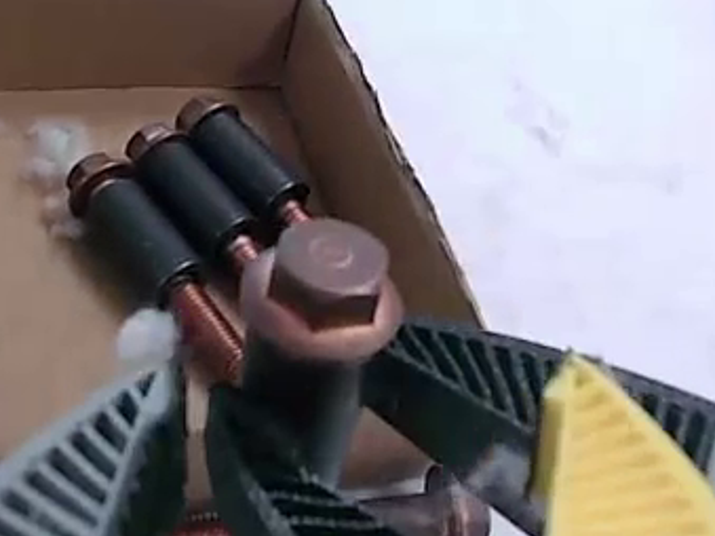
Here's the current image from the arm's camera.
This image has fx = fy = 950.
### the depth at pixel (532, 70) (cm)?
35 centimeters

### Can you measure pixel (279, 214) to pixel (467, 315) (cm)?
7 centimeters

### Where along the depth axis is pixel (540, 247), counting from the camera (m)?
0.29 meters

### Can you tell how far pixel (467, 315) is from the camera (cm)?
22 centimeters

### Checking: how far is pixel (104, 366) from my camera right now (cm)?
23 centimeters

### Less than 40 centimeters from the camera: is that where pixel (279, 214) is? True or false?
True

